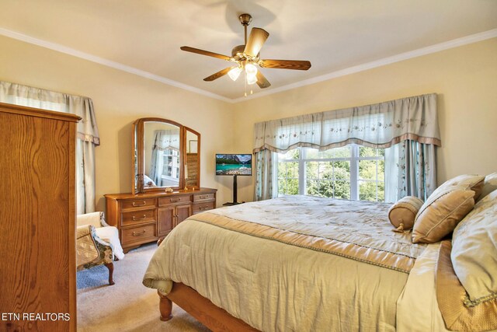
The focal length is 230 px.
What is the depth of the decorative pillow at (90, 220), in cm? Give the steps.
Edge pixels: (76, 222), (104, 218)
Real span ≈ 35.1 cm
Span in the image = √((104 − 76)² + (222 − 218)²) = 28 px
Depth = focal length × real span ÷ span in the image = 230 × 35.1 ÷ 28 = 288.3 cm
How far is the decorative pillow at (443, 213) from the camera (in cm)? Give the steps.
Edge pixels: (411, 240), (475, 192)
Real span ≈ 40.6 cm
Span in the image = √((475 − 411)² + (240 − 192)²) = 80 px
Depth = focal length × real span ÷ span in the image = 230 × 40.6 ÷ 80 = 116.7 cm
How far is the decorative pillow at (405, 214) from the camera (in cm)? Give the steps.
Edge pixels: (410, 196), (395, 231)
Real span ≈ 25.2 cm
Span in the image = √((410 − 395)² + (231 − 196)²) = 38 px
Depth = focal length × real span ÷ span in the image = 230 × 25.2 ÷ 38 = 152.5 cm
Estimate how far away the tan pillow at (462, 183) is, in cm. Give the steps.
Edge pixels: (437, 187), (481, 195)
Real span ≈ 27.0 cm
Span in the image = √((481 − 437)² + (195 − 187)²) = 45 px
Depth = focal length × real span ÷ span in the image = 230 × 27.0 ÷ 45 = 138.0 cm
